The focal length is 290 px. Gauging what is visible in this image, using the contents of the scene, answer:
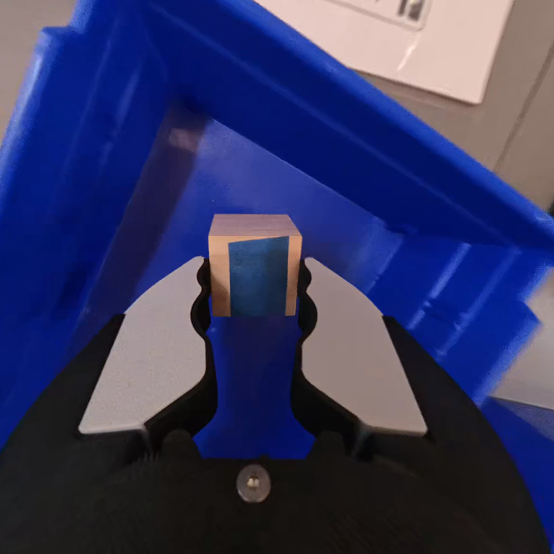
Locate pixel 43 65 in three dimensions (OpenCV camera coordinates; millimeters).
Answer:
(-68, -61, 80)

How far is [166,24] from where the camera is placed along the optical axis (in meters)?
0.108

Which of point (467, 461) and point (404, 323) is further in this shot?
point (404, 323)

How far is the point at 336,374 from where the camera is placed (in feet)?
0.245

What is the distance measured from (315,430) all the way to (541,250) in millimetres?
141

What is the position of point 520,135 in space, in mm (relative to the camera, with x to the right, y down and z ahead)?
(188, -111, 249)

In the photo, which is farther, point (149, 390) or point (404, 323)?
point (404, 323)

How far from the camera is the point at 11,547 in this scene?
1.64 inches

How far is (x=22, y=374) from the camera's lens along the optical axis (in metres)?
0.154

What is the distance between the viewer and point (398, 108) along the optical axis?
104 millimetres

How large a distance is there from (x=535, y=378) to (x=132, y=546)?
41.6cm

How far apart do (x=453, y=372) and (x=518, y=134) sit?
21.0cm

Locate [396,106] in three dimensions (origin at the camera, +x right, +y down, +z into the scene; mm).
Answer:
(39, -58, 104)

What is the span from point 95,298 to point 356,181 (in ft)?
0.609

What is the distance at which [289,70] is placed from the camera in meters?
0.104

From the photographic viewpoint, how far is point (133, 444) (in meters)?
0.058

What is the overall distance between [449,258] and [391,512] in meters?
0.168

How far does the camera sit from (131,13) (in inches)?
4.12

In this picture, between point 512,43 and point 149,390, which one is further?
point 512,43

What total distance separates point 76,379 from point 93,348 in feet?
0.033

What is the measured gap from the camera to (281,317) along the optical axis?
226 mm
